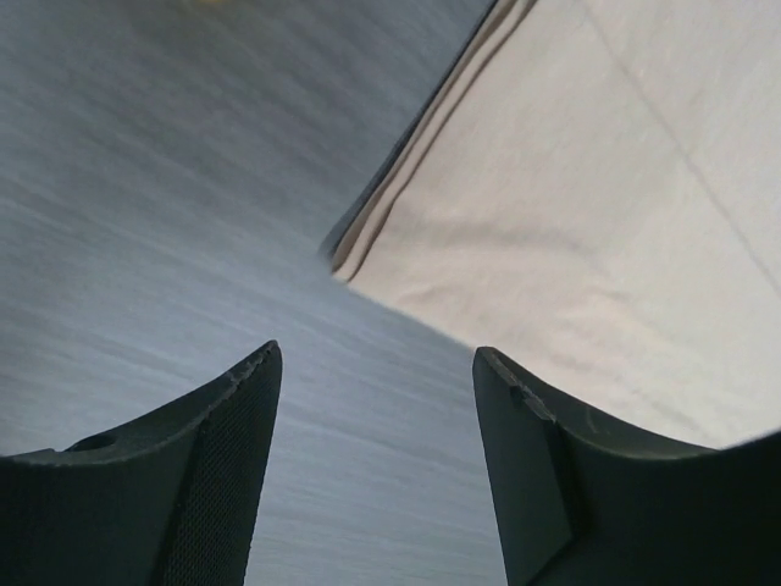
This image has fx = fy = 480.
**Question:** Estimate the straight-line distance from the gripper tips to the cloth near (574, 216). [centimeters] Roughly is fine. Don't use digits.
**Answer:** fourteen centimetres

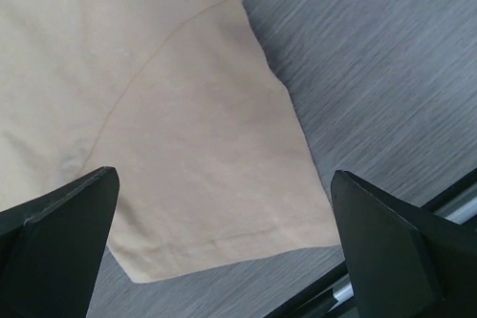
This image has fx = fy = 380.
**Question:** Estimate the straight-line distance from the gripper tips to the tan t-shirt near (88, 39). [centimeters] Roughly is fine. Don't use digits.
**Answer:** seventeen centimetres

